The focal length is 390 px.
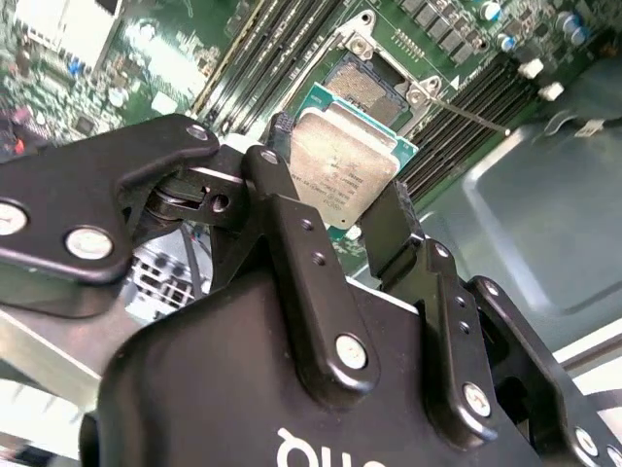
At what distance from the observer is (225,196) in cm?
11.1

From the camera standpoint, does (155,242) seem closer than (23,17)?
No

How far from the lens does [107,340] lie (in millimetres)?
64

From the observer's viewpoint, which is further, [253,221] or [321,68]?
[321,68]

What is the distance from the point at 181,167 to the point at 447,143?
205mm

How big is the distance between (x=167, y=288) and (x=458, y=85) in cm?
27.2

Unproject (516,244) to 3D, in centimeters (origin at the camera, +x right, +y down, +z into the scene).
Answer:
(11.2, 0.7, 20.6)

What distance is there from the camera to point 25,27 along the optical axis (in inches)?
8.53

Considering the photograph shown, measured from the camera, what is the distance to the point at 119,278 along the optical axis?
0.063 metres

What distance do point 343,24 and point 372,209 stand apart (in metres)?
0.121

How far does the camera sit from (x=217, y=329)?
6.5 centimetres

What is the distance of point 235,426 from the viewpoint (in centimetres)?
5.4

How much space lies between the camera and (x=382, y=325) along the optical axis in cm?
8.6

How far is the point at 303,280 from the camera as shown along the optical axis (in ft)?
0.243

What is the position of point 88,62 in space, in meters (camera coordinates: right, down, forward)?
(-0.129, -0.099, 0.223)

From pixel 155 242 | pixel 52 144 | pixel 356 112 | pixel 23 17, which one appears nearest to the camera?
pixel 356 112

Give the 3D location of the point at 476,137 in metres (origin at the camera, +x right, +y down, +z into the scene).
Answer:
(0.111, -0.062, 0.253)

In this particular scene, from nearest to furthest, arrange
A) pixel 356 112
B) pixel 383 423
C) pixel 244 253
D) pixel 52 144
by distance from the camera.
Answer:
pixel 383 423, pixel 244 253, pixel 356 112, pixel 52 144

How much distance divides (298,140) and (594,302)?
0.447 feet

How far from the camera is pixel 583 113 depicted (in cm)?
21.3

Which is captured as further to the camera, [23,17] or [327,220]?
[23,17]

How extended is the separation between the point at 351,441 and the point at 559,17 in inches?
9.89

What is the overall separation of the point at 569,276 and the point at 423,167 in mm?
120
